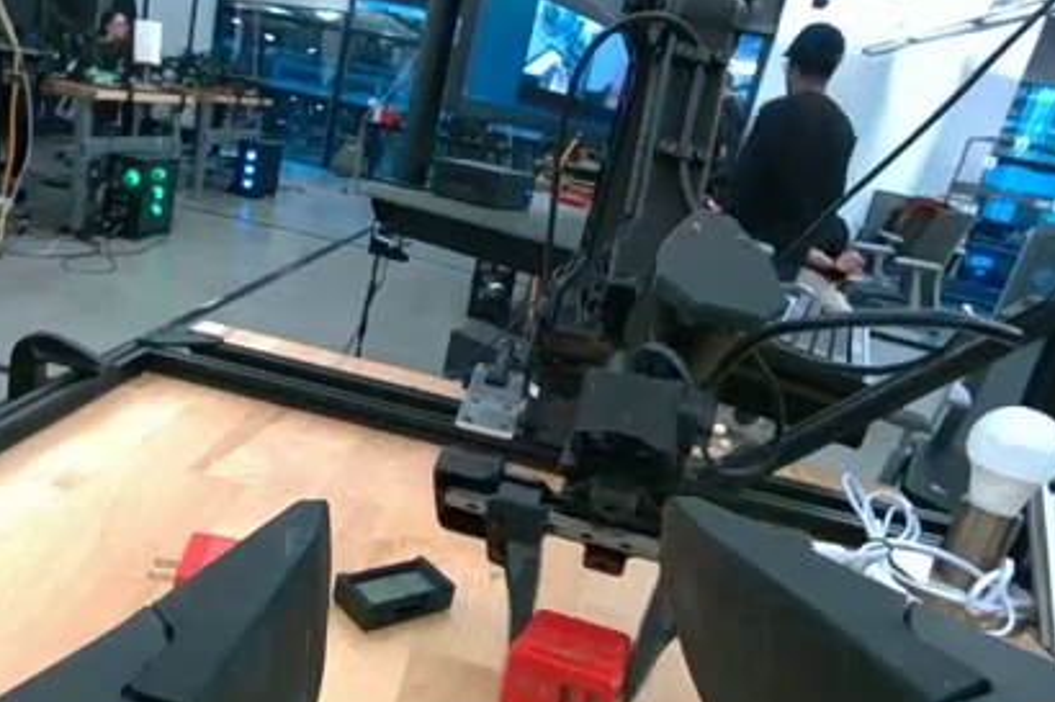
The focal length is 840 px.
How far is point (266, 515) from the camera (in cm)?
54.4
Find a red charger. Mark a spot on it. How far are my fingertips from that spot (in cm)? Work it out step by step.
Where the fingertips would meet: at (493, 527), depth: about 11.0 cm
Red charger: at (567, 659), depth: about 33.7 cm
Forward = object depth - fingertip depth = 33.7 - 11.0 = 22.7 cm
Right of the fingertips: about 5.1 cm
Down from the fingertips: about 9.4 cm
Straight-line distance = sqrt(forward^2 + right^2 + down^2) = sqrt(22.7^2 + 5.1^2 + 9.4^2) = 25.1 cm
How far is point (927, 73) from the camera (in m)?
4.588
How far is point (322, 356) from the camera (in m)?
0.845
